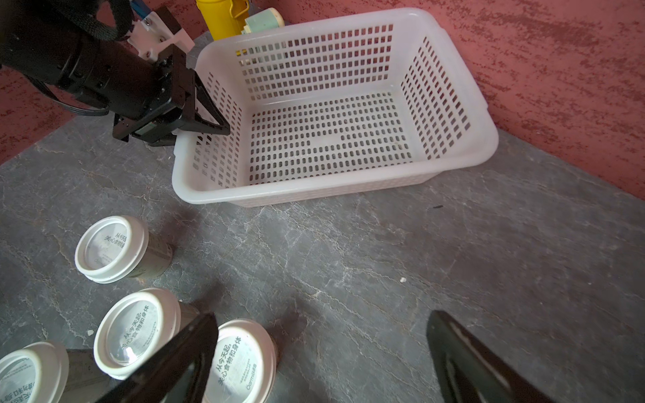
Does the camera see pixel 453,121 at a greater distance than pixel 60,130? No.
Given pixel 66,91 and pixel 81,202, return the one closer to the camera. Pixel 66,91 is the nearer one.
i need the depth for pixel 488,195 That's 31.2 cm.
Is pixel 423,300 more in the foreground than pixel 158,383? No.
